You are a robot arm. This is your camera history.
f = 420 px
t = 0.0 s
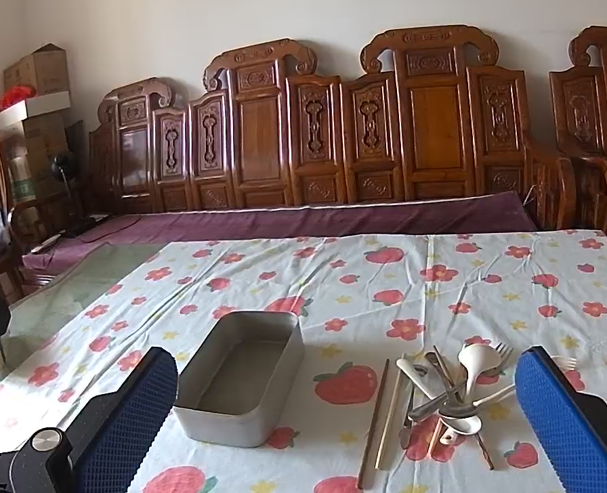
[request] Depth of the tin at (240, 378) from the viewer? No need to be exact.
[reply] 540 millimetres
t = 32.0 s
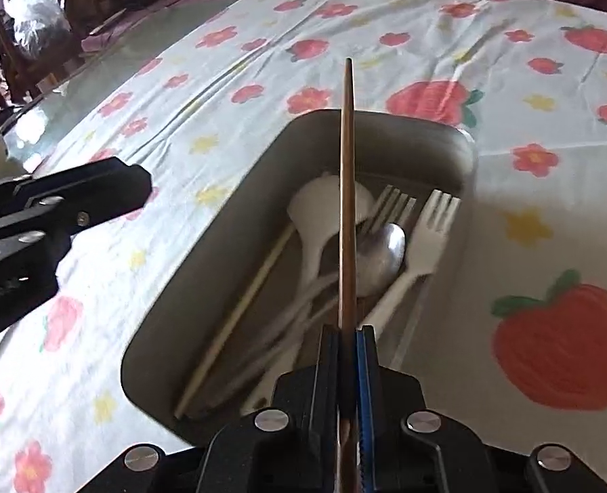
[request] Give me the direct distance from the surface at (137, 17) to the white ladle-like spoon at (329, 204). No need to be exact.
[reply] 1365 millimetres
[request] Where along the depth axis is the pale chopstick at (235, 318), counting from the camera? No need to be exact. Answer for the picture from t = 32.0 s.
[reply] 235 millimetres
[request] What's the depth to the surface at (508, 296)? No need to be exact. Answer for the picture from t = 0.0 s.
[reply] 604 millimetres
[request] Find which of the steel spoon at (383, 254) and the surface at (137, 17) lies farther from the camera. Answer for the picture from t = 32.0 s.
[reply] the surface at (137, 17)
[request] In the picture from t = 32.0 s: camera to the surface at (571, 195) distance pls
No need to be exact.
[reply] 230 millimetres
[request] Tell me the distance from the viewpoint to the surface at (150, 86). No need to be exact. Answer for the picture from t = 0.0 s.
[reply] 1782 millimetres
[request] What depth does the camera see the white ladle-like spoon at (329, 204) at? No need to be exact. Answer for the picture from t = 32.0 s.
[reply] 248 millimetres
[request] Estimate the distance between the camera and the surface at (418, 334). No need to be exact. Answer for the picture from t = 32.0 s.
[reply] 164 millimetres
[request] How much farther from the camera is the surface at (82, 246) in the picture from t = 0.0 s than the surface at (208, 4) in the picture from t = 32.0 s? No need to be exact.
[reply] 866 millimetres
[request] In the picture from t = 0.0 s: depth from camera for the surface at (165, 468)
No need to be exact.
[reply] 403 millimetres
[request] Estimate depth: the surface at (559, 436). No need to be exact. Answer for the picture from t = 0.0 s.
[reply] 77 millimetres
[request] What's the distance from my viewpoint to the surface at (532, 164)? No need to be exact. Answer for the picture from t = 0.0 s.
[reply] 1196 millimetres
